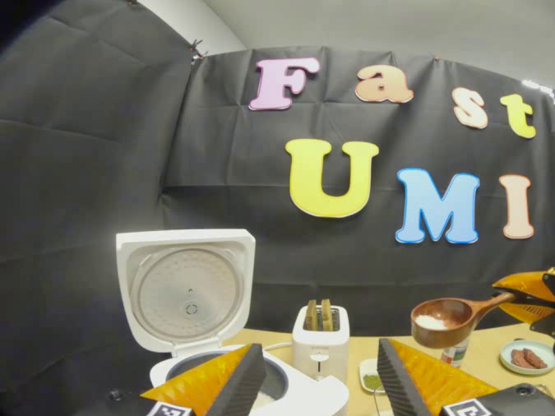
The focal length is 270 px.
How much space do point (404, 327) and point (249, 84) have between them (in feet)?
4.549

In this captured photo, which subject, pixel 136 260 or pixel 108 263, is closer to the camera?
pixel 136 260

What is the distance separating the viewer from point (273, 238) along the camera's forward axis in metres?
0.987

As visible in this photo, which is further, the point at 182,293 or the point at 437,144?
the point at 437,144

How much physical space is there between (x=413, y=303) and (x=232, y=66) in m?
1.485

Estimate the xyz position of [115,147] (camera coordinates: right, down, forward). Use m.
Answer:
(-0.607, -0.265, 0.820)

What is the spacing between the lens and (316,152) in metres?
0.981

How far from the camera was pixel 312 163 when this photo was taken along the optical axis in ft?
3.217

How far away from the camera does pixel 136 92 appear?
0.875 metres

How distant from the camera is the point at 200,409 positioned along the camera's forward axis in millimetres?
68

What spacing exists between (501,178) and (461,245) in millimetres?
390

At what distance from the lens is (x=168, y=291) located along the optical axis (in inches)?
15.64

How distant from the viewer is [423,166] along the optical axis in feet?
2.950

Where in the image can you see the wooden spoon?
[447,319]

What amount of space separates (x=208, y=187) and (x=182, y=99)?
0.558 meters

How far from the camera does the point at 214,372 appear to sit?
10.1 centimetres

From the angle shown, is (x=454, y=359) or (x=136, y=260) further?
(x=454, y=359)

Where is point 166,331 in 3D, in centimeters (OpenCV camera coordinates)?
(-21.2, 24.6, 39.9)
